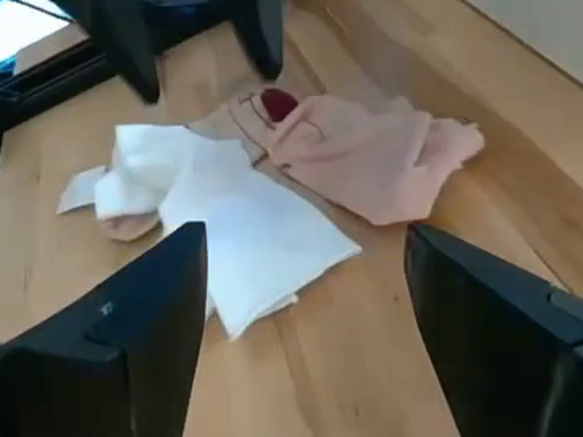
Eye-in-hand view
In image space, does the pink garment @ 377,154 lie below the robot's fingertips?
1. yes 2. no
2
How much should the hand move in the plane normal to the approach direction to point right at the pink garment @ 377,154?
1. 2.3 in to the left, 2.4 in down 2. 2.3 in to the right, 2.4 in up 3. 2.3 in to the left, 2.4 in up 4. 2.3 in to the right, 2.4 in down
4
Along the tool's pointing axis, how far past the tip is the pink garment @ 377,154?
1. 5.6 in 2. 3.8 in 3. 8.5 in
3
